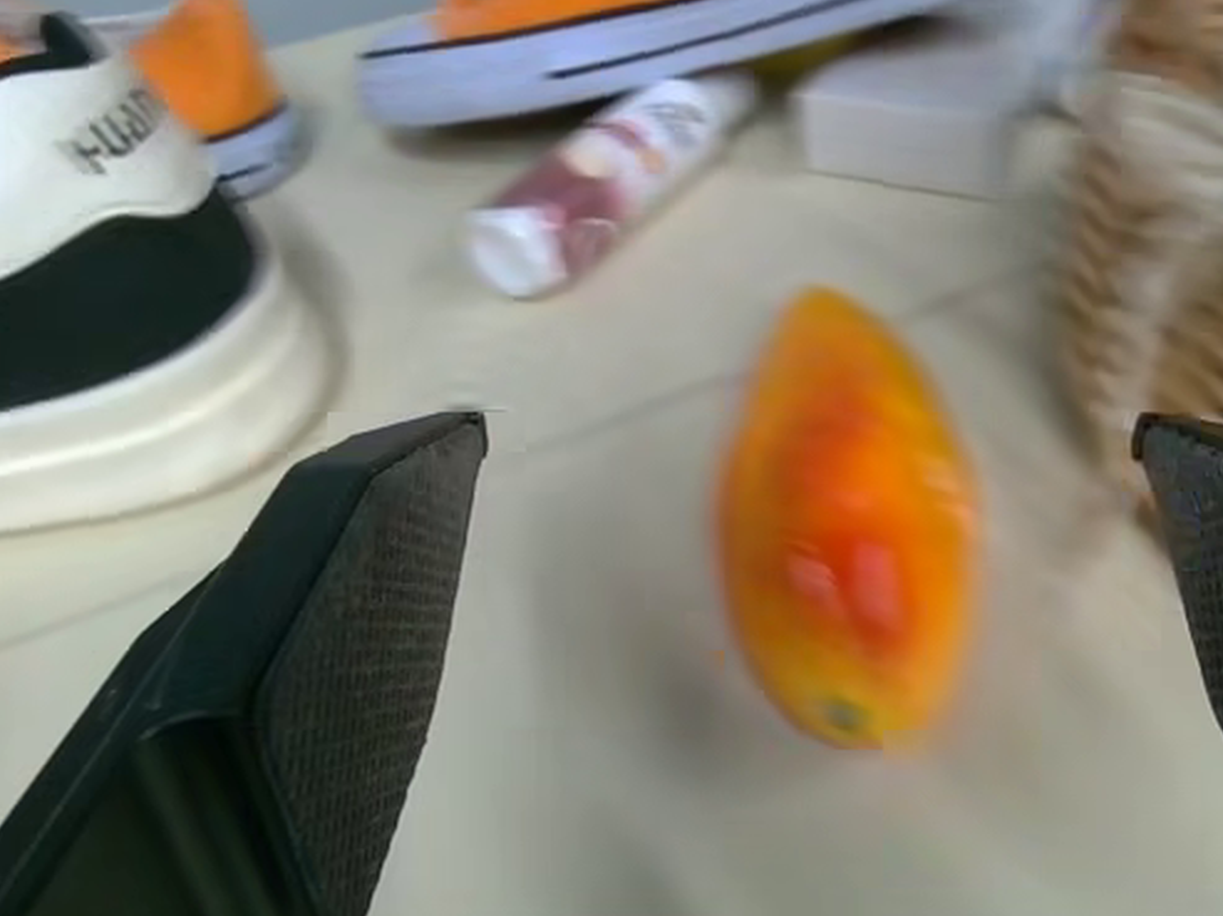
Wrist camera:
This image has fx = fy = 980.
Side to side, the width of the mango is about 53 millimetres.
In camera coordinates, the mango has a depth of 178 millimetres.
